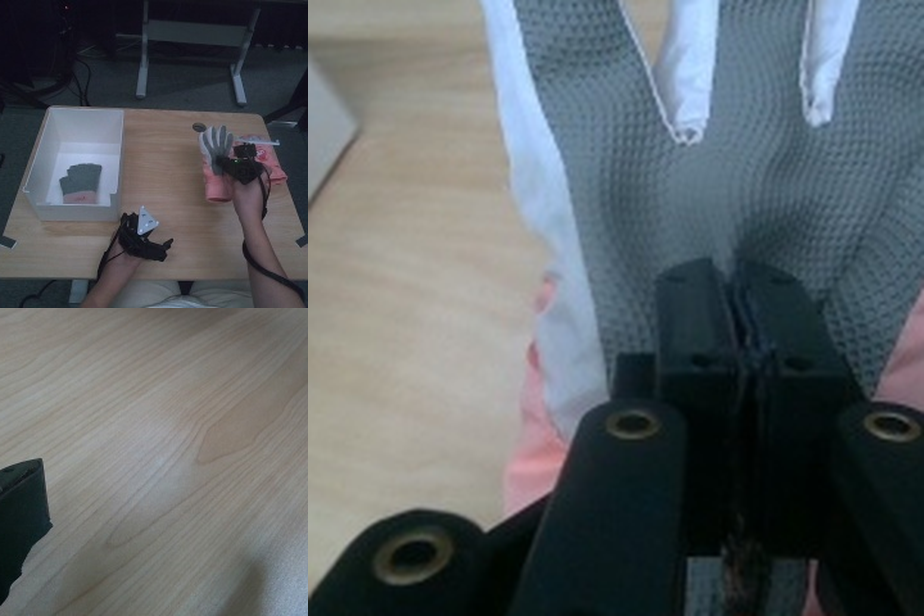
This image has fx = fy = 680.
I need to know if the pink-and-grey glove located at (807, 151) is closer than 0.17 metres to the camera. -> yes
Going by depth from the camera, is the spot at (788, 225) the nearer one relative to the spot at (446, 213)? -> yes
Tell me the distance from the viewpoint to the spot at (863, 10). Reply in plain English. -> Somewhere near 0.118 metres.
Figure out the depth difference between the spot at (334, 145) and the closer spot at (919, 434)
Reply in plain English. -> Roughly 0.294 metres.
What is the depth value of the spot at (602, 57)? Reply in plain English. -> Its depth is about 0.110 metres.
